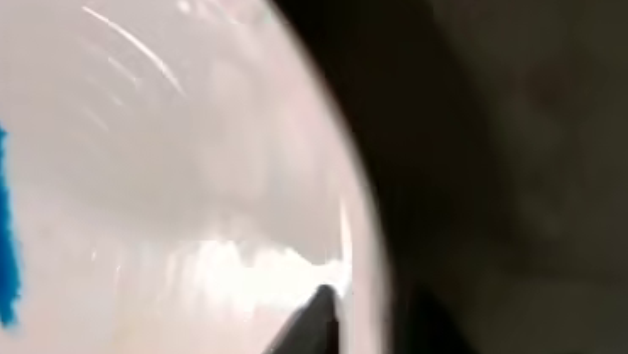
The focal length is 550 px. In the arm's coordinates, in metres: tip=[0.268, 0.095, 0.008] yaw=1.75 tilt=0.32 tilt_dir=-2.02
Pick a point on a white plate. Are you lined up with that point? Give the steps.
White plate: at (53, 11)
Spot straight below the gripper: (378, 299)
Gap right in the image ≈ -0.070 m
Gap up in the image ≈ 0.049 m
Image right, in the arm's axes = (cos(yaw), sin(yaw)) = (cos(1.75), sin(1.75)) = (-0.178, 0.984)
Image up, in the arm's axes = (-sin(yaw), cos(yaw)) = (-0.984, -0.178)
Move = gap right * image right + gap up * image up = -0.070 * (-0.178, 0.984) + 0.049 * (-0.984, -0.178) = (-0.036, -0.078) m
Goal = tip + move = (0.268, 0.095) + (-0.036, -0.078) = (0.232, 0.017) m
Length of the move = sqrt((-0.036)^2 + (-0.078)^2) = 0.086 m
Lined up (within 0.02 m)? 0.086 >= 0.02, so no
